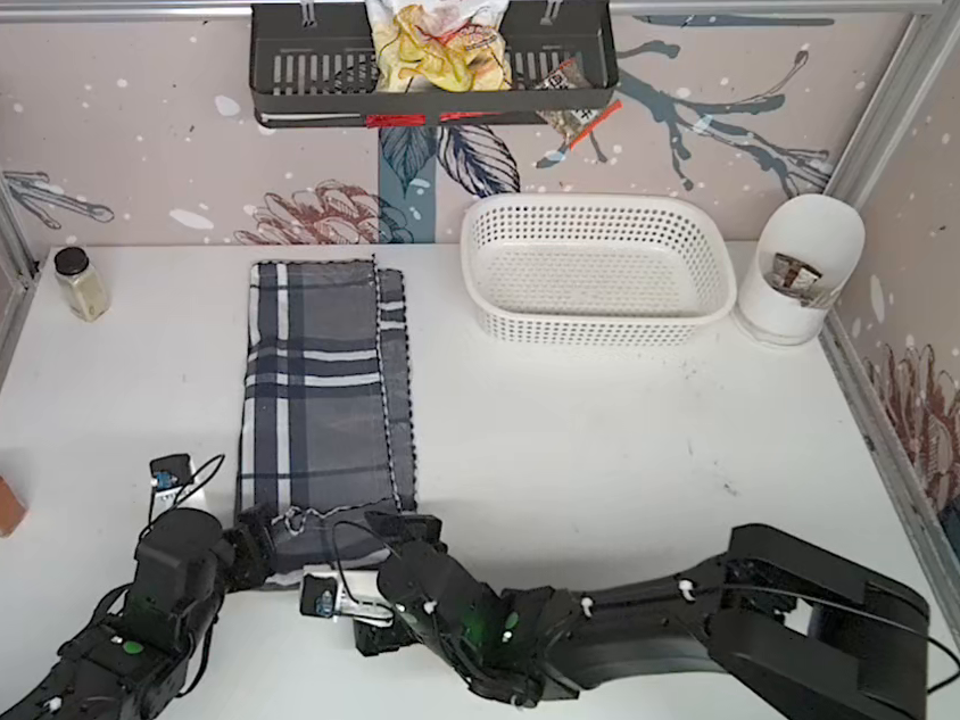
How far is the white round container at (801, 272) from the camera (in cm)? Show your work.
Physical span: about 20.4 cm
Edge pixels: (782, 348), (820, 197)
Span in the image = sqrt((820 - 782)^2 + (348 - 197)^2) = 156 px
Focal length: about 830 px
Distance = focal length * physical span / span in the image = 830 * 20.4 / 156 = 108.5 cm
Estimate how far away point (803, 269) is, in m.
1.067
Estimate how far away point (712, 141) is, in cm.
116.2
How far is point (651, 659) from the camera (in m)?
0.555
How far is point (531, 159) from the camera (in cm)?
118.4
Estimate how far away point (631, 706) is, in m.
0.847
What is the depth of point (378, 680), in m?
0.857
